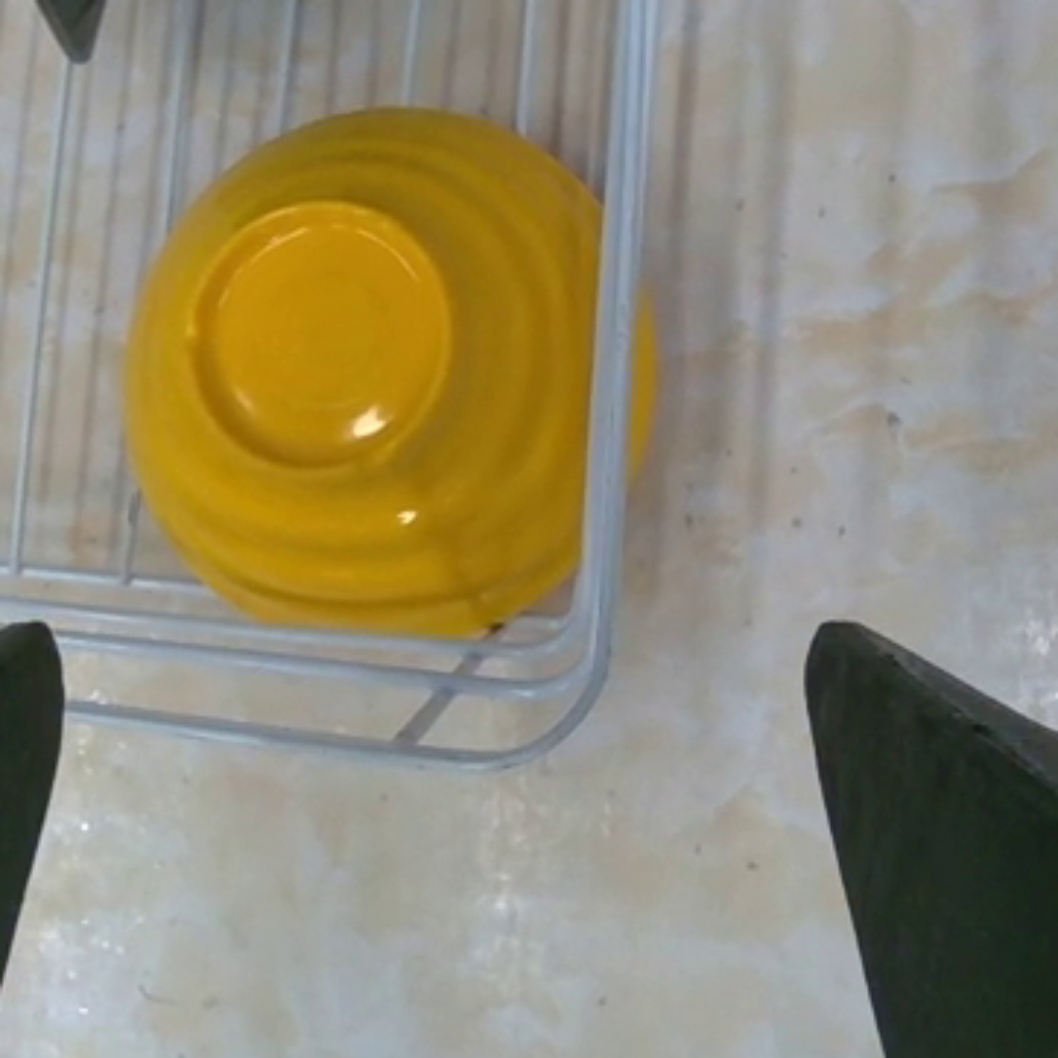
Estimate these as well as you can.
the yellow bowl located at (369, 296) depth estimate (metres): 0.248
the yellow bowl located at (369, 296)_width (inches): 3.8
